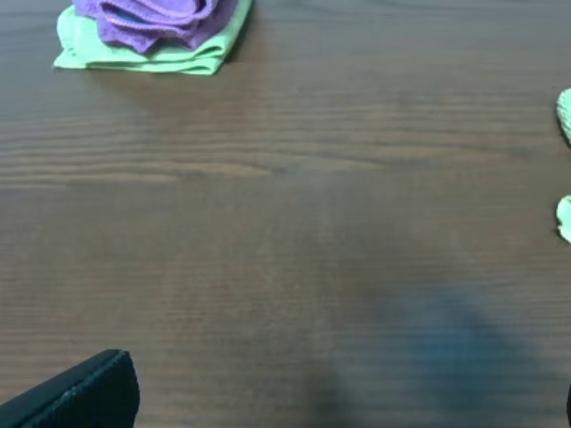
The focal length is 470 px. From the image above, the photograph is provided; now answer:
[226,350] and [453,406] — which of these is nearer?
[453,406]

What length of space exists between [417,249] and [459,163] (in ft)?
0.259

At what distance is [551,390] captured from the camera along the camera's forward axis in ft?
0.663

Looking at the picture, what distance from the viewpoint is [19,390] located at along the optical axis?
0.798ft

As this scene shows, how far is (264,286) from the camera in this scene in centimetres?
26.2

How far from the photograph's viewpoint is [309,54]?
0.416 metres

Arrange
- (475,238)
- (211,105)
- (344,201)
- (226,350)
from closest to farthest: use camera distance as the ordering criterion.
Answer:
(226,350), (475,238), (344,201), (211,105)

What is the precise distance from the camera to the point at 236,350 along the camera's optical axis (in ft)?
0.787

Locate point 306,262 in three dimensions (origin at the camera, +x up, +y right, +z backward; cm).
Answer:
(-2.7, 1.3, -26.9)

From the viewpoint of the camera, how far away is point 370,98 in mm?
363

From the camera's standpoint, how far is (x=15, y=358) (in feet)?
0.838

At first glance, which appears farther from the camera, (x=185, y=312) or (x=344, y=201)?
(x=344, y=201)

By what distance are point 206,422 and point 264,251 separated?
97 millimetres

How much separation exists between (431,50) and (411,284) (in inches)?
9.52

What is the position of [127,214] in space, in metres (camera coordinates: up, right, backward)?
(0.000, -0.098, -0.313)

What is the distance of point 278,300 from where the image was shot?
25.5 centimetres

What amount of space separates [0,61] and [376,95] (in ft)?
1.144

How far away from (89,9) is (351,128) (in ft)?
0.800

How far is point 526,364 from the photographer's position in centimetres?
21.1

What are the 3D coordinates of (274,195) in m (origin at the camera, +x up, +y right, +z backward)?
(0.012, -0.006, -0.307)

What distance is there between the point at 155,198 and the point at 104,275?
0.061 meters

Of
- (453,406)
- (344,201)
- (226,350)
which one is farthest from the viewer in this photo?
(344,201)

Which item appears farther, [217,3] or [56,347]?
[217,3]
